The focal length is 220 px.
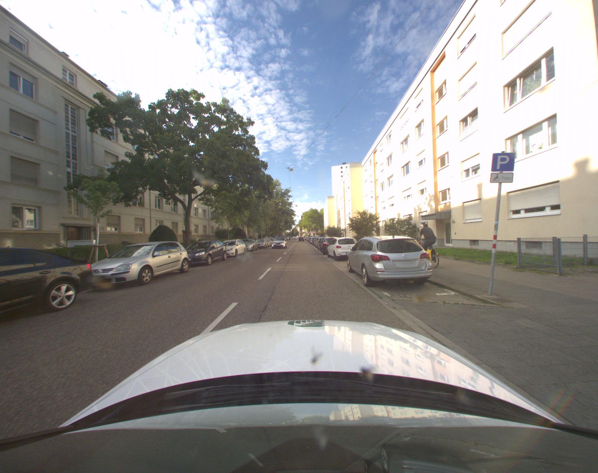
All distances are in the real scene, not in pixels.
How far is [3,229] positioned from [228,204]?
19576mm

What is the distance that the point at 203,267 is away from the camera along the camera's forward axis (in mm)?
11815

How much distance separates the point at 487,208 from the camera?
13.1 metres

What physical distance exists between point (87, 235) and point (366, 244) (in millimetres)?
24402

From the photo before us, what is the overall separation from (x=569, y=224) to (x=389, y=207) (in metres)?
21.5

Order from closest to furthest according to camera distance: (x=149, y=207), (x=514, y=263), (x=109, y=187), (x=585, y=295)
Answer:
(x=585, y=295) → (x=514, y=263) → (x=109, y=187) → (x=149, y=207)

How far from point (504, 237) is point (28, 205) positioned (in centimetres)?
2958

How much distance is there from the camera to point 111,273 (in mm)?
6815

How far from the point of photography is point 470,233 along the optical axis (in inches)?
576

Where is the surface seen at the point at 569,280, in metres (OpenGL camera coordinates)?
(7.17, -1.21, -6.01)

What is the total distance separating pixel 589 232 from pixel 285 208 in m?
64.4

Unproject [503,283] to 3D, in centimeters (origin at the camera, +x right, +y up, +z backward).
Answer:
(547, -129, -610)

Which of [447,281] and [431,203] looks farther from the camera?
[431,203]

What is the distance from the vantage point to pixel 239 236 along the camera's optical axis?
47.8 metres

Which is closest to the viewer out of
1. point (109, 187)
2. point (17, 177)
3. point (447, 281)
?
point (447, 281)

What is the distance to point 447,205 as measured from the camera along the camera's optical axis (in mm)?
17481

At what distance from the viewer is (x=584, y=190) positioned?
8.39m

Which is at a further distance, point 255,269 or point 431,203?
point 431,203

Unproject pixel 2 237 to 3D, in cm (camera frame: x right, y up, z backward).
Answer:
(-1843, -16, -1374)

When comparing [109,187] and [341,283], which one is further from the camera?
[109,187]

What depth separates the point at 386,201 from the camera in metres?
31.3

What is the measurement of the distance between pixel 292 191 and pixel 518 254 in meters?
62.2

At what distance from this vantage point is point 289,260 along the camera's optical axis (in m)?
14.6
